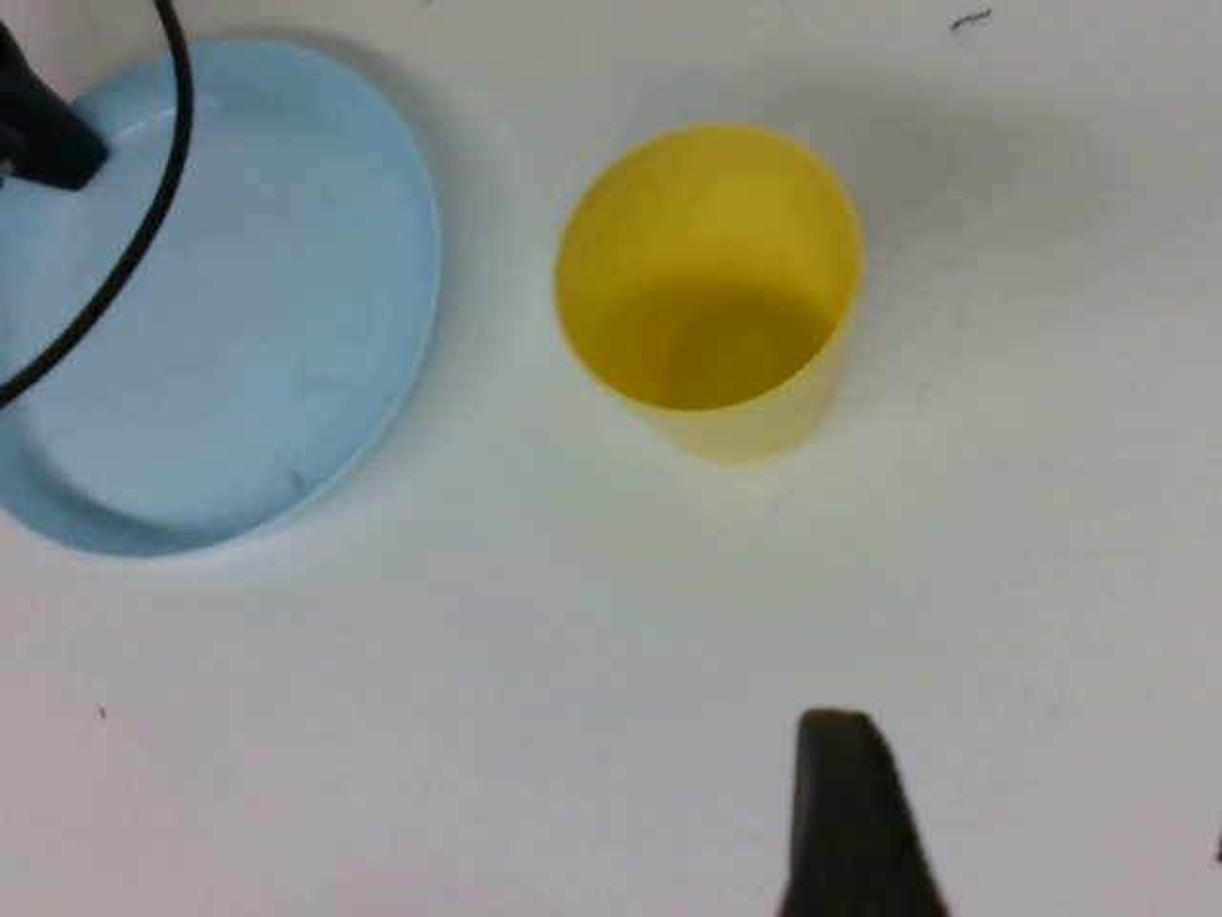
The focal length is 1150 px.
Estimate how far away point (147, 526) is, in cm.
40.1
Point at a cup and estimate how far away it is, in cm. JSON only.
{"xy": [709, 287], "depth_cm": 35.6}
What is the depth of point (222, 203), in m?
0.424
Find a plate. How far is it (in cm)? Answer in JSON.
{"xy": [210, 308], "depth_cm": 41.5}
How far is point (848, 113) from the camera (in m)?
0.376
